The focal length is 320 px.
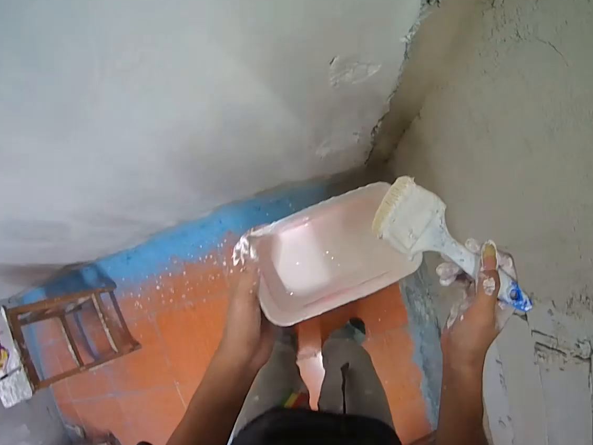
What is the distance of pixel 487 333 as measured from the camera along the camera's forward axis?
0.252 metres

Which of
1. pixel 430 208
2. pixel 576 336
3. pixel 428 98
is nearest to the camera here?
pixel 430 208

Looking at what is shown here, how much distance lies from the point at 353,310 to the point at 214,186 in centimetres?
72.8

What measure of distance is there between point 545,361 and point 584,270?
0.984 feet

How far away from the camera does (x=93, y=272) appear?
1.475m

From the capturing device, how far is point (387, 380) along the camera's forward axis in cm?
121.1

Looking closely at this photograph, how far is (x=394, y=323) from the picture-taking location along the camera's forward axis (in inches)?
48.72

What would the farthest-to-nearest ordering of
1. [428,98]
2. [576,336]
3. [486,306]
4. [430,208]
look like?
1. [428,98]
2. [576,336]
3. [430,208]
4. [486,306]

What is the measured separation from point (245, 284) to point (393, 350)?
1105 millimetres

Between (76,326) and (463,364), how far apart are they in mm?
1768

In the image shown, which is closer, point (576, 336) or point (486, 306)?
point (486, 306)

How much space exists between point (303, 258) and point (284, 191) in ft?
2.874

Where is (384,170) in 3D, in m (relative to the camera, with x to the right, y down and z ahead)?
(0.343, -0.211, 1.246)

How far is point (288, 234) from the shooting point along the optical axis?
16.28 inches

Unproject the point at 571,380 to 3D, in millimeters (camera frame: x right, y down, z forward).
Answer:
(540, 304, 411)

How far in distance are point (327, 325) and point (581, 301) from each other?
101.9cm

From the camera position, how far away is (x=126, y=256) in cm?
138.1

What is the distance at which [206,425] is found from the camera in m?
0.311

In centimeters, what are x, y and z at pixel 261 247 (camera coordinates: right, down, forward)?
(-4.5, 3.1, 41.3)

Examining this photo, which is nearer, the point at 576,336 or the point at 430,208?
the point at 430,208

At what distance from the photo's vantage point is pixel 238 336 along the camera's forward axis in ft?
1.029

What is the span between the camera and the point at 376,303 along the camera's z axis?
1.258 metres

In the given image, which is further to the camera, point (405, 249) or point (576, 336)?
point (576, 336)
